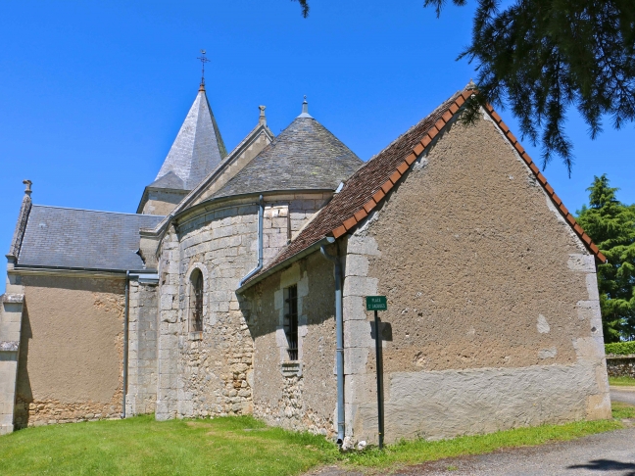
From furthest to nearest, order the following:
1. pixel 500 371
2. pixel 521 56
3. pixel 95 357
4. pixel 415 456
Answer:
pixel 95 357, pixel 500 371, pixel 415 456, pixel 521 56

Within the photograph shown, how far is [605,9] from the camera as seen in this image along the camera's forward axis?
4.64 metres

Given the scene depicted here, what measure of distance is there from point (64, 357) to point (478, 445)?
13.6m

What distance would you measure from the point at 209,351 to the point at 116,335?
5910 millimetres

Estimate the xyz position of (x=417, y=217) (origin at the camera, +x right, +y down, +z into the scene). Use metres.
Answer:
(1.63, -0.33, 9.33)

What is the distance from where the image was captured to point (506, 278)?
979 cm

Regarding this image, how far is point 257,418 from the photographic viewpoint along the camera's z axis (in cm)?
1240

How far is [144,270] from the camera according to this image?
720 inches

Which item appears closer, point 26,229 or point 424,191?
point 424,191

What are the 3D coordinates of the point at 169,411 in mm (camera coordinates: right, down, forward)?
(-3813, 4466, 14630)

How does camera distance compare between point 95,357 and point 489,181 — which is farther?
point 95,357

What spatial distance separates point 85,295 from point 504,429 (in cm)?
1368

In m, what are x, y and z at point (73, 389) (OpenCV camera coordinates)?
(-7.46, 4.62, 17.34)

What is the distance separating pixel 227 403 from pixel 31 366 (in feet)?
24.9

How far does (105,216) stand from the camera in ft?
71.2

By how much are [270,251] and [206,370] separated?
333 centimetres

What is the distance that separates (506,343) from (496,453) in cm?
222

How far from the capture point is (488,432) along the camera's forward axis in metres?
9.15

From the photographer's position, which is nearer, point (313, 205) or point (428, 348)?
point (428, 348)

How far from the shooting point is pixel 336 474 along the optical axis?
719 cm

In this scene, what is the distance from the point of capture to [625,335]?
95.6 ft

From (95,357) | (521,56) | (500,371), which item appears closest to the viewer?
(521,56)

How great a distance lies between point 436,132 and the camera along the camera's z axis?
9.70 m
